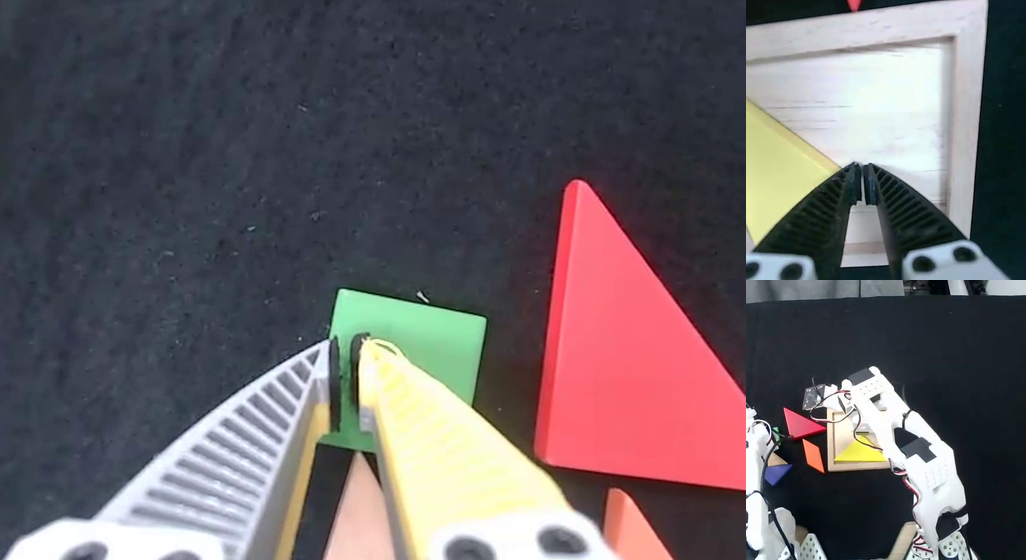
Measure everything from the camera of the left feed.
> Tell me how far into the scene the spot at <131, 446> sits, measured from the camera. No need to be exact.
13 cm or so.
> If you stretched a string from the green square at pixel <426, 342> straight to the spot at <364, 528>, how long would it be? No need to be exact.
That's roughly 4 cm.
> From this vantage point, how far off is the green square at pixel <426, 342>? No need to be exact.
13 cm or so.
> Please report the distance between the lens and the spot at <467, 500>. No need to be exact.
That's 8 cm.
